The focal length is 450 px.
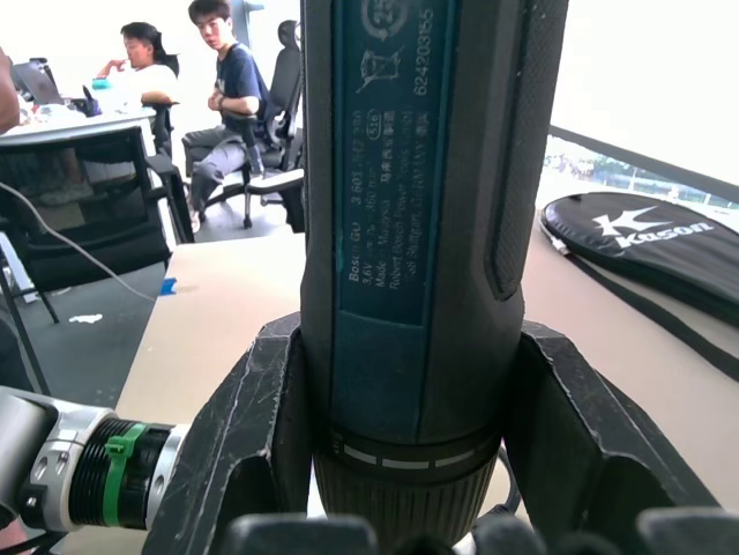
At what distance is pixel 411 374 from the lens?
67mm

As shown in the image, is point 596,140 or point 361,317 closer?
point 361,317

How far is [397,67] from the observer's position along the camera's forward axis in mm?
56

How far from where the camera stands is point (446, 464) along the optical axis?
75mm

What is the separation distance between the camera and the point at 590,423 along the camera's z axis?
60 mm

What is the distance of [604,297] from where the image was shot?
541 millimetres

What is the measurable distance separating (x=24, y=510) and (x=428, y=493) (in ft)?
0.884

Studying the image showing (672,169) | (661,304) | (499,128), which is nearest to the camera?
(499,128)

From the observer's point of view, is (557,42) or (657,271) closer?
(557,42)

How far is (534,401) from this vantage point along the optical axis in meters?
0.073

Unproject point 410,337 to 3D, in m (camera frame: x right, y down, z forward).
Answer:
(0.005, 0.010, 0.064)

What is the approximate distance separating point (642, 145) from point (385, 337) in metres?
1.101

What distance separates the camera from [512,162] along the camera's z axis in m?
0.059

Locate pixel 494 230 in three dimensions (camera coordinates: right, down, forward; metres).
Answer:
(0.016, -0.005, 0.061)

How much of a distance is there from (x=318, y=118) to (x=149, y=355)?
0.448 meters

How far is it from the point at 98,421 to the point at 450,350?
27.5 centimetres

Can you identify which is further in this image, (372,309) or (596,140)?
(596,140)

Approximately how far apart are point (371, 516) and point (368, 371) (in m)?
0.030

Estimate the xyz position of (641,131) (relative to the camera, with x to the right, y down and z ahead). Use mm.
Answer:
(575, -292, 972)

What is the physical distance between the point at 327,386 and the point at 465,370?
0.022 m

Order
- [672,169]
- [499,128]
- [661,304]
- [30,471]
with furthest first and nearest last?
[672,169] → [661,304] → [30,471] → [499,128]

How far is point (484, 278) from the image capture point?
2.47 inches

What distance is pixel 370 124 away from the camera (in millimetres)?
58
